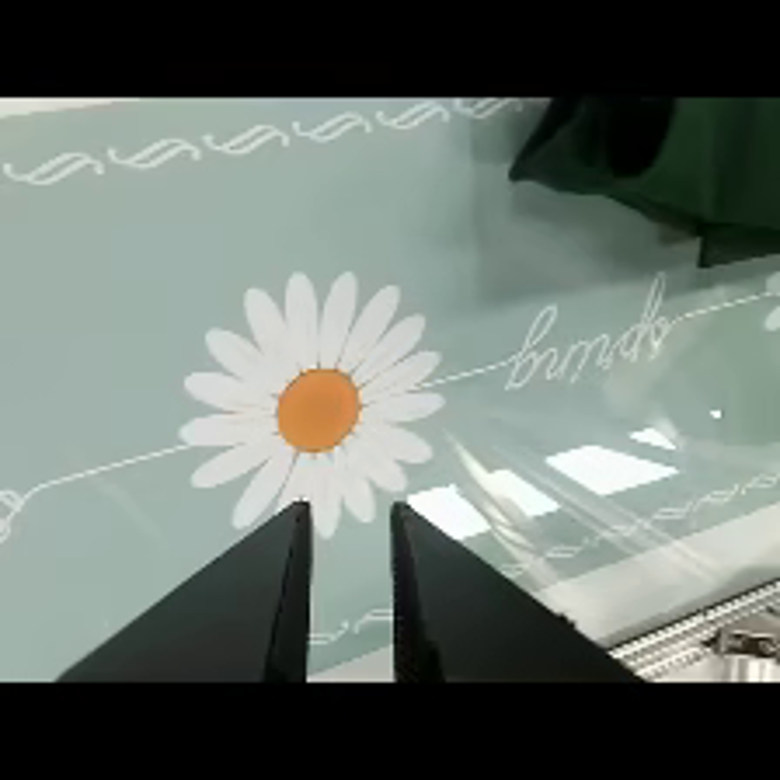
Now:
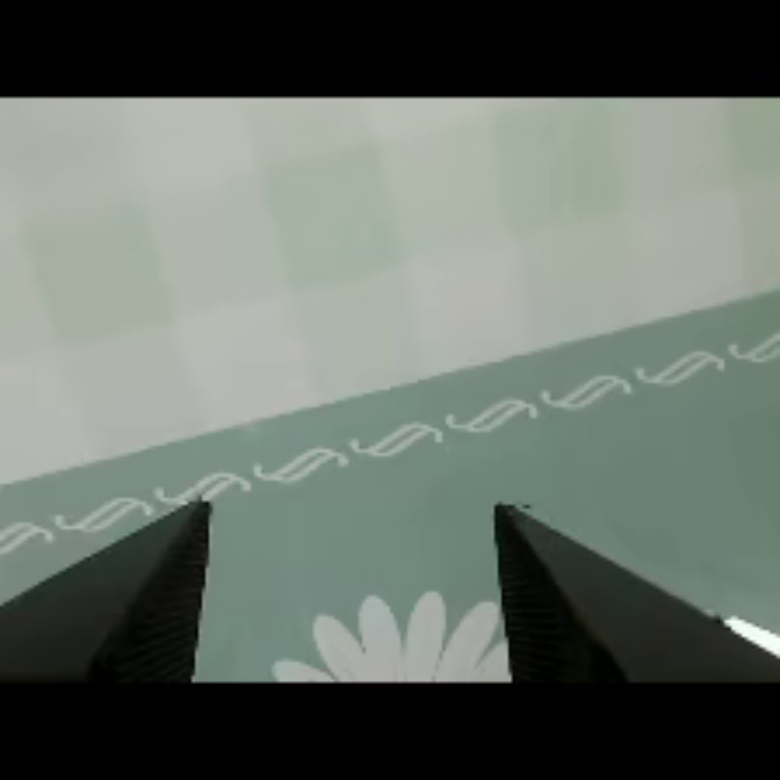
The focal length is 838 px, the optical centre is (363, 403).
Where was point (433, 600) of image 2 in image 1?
[348, 280]
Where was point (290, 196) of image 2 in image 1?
out of view
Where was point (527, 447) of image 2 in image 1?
[436, 149]
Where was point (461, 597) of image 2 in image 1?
[371, 280]
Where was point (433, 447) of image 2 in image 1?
[361, 138]
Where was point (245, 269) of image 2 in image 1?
out of view
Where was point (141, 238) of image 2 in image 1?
out of view
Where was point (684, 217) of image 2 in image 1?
out of view
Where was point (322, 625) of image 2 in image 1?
[253, 296]
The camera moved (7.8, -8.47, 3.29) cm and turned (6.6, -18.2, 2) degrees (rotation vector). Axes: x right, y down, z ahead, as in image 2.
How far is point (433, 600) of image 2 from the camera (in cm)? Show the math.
Same point in image 1: (348, 280)
Lens distortion: small
Corrected for the turn = (348, 280) rotated by (-6.6, 18.2, -2) degrees = (618, 371)
Parallax in y = 371 - 600 = -229 px
Pixels from centre = 371 - 403 = -32 px
Depth = (focal length * move down - pixels from centre * move ahead) / parallax = (838 * (-8.47) - (-32) * 3.29) / (-229) = (-7097.86 - (-105.28)) / (-229) = -6992.58 / (-229) = 30.5 cm
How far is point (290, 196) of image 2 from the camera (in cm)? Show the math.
Same point in image 1: out of view, so can't triangulate
Depth ~ 27.4 cm
